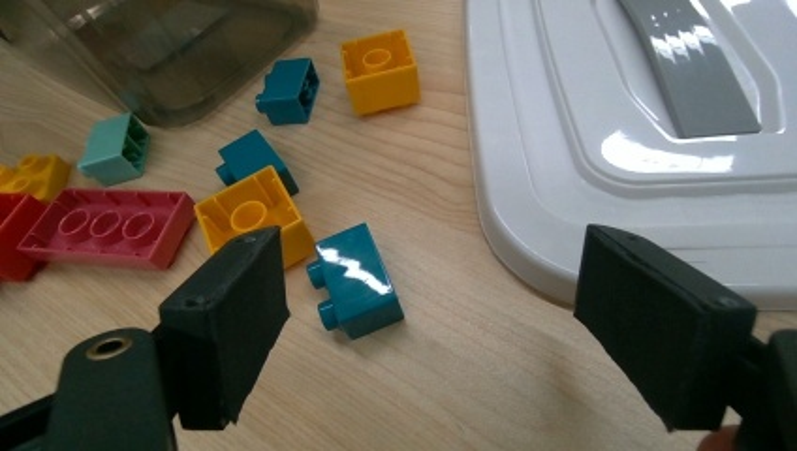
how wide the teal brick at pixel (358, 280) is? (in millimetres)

Roughly 20 mm

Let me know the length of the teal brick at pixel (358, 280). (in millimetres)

Roughly 34 mm

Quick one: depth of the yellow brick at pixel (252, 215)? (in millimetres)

Roughly 146 mm

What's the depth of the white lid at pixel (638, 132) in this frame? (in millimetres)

Roughly 152 mm

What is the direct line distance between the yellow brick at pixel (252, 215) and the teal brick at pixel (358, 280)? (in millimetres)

Roughly 48 mm

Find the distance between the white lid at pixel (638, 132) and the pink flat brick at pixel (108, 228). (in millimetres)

Roughly 214 mm

